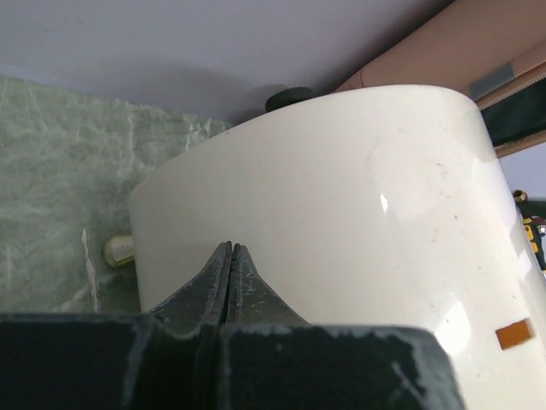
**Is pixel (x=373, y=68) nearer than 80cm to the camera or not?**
Yes.

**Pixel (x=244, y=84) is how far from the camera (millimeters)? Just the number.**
377

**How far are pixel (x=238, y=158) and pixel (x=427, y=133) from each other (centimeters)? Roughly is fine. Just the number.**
8

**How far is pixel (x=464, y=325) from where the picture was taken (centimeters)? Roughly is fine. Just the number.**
14

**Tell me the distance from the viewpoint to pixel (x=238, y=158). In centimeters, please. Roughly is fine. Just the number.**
14

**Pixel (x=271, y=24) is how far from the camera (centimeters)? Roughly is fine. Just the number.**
30

